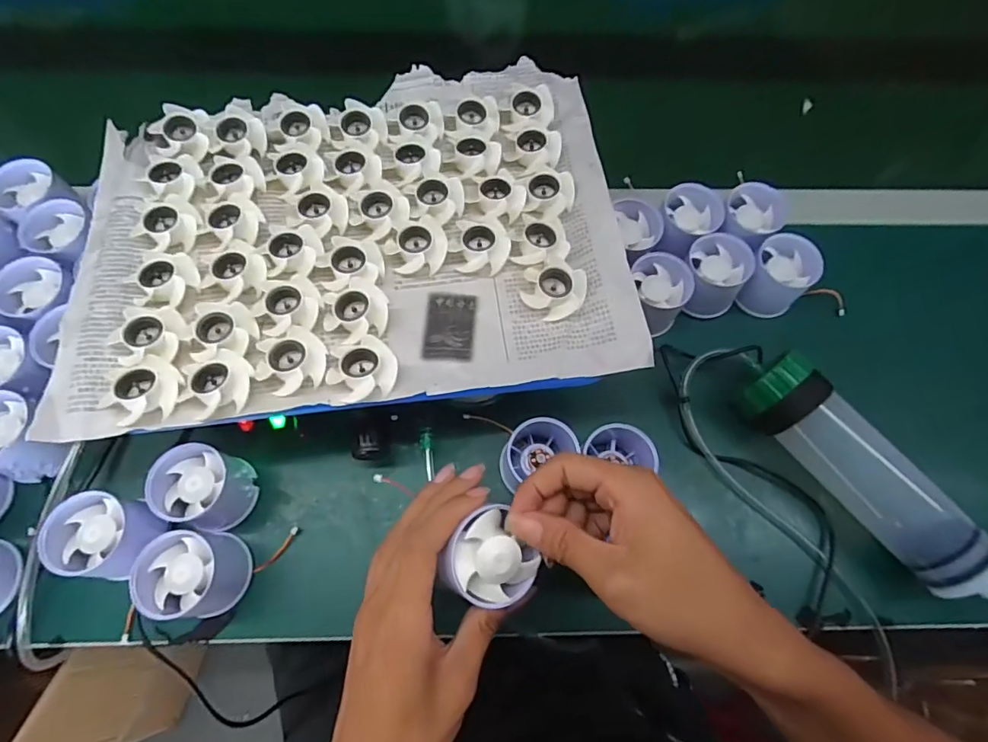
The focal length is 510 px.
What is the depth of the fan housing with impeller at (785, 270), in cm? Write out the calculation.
Endpoints: (801, 235), (765, 318)
Physical size ≈ 7.8 cm
Apparent size = √((801 - 765)² + (318 - 235)²) = 90 px
Distance = focal length × physical size / apparent size = 510 × 7.8 / 90 = 44.2 cm
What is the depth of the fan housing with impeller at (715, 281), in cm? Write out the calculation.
Endpoints: (717, 232), (716, 317)
Physical size ≈ 7.3 cm
Apparent size = √((717 - 716)² + (317 - 232)²) = 85 px
Distance = focal length × physical size / apparent size = 510 × 7.3 / 85 = 43.8 cm
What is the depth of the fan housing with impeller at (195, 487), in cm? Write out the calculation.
Endpoints: (144, 489), (260, 489)
Physical size ≈ 8.3 cm
Apparent size = 260 - 144 = 116 px
Distance = focal length × physical size / apparent size = 510 × 8.3 / 116 = 36.5 cm
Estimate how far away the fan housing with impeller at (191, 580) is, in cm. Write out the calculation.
Endpoints: (130, 575), (253, 575)
Physical size ≈ 8.4 cm
Apparent size = 253 - 130 = 123 px
Distance = focal length × physical size / apparent size = 510 × 8.4 / 123 = 34.8 cm
